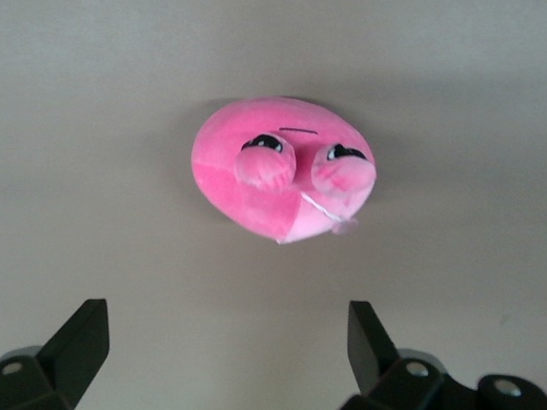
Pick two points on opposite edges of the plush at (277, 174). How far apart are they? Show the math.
Real span ≈ 13.8 cm
Edges: (250, 230), (313, 104)
Apparent span = sqrt((313 - 250)^2 + (230 - 104)^2) = 141 px
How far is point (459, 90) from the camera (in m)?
0.480
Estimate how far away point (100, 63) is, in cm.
46.2
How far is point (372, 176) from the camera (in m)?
0.324
